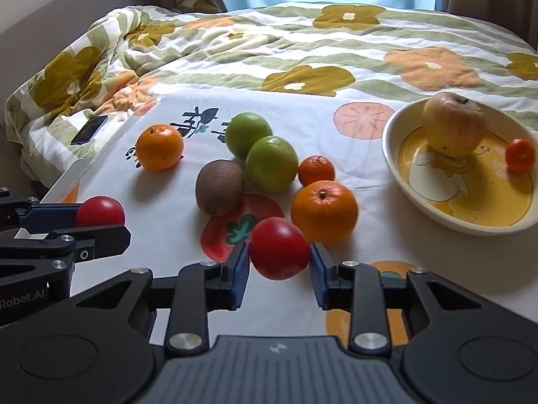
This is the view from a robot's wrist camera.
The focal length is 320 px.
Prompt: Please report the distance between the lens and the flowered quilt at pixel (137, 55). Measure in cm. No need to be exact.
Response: The flowered quilt at pixel (137, 55) sits about 107 cm away.

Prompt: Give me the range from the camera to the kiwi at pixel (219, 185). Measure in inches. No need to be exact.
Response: It's 12 in away.

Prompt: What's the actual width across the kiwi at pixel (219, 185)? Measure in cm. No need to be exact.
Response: I'd estimate 5 cm.

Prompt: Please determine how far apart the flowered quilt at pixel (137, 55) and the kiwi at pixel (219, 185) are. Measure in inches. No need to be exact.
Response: ~40 in

